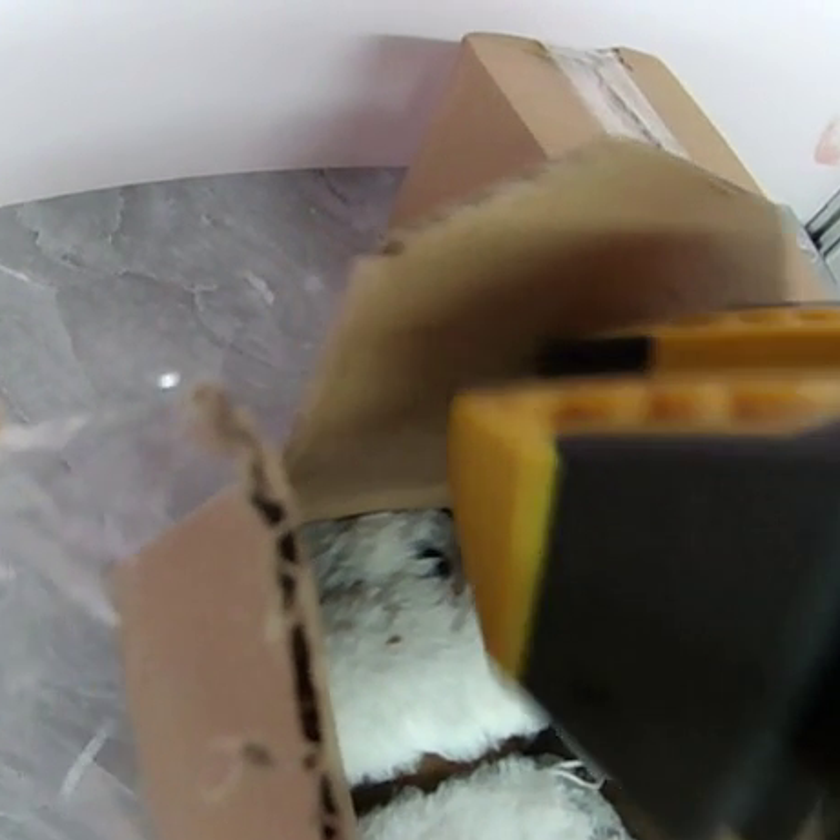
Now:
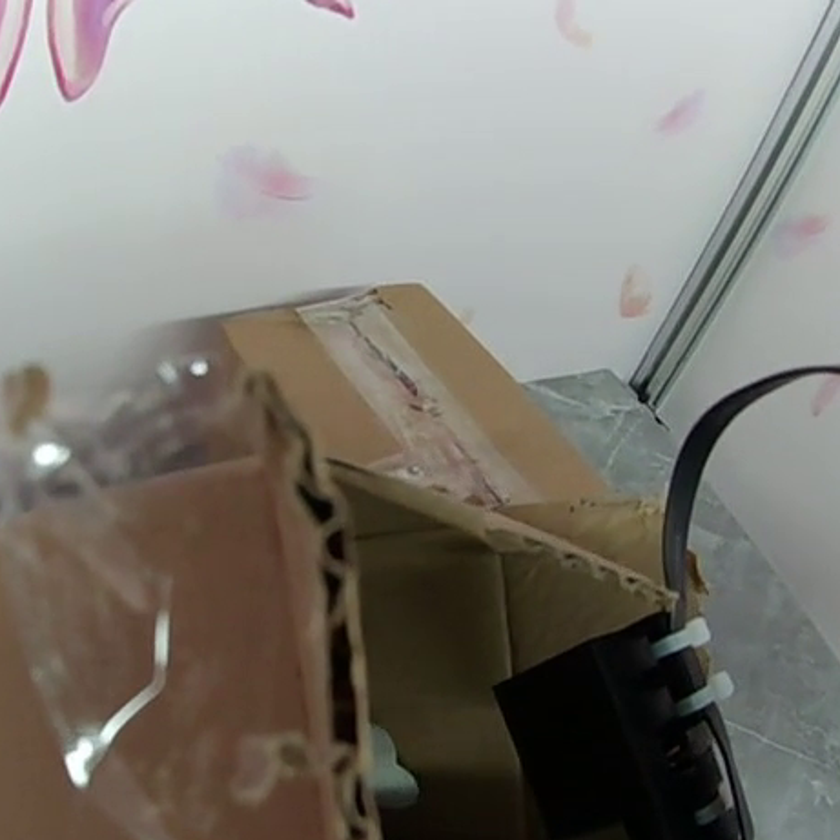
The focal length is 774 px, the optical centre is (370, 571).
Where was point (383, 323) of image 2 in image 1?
[626, 80]
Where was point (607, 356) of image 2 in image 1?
[792, 193]
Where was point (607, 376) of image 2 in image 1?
[788, 212]
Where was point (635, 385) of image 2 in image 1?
[810, 230]
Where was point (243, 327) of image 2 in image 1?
[487, 43]
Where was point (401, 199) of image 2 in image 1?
out of view
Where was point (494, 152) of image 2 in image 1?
out of view
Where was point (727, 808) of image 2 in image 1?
moved
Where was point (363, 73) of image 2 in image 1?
out of view
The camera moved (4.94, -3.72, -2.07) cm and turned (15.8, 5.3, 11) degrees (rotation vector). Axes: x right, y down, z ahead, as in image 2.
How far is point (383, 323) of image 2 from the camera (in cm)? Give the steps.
Same point in image 1: (626, 80)
Lens distortion: too large to triangulate
Estimated depth ~ 39.5 cm
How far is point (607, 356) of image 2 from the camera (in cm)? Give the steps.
Same point in image 1: (792, 193)
Lens distortion: too large to triangulate
Estimated depth ~ 71.1 cm
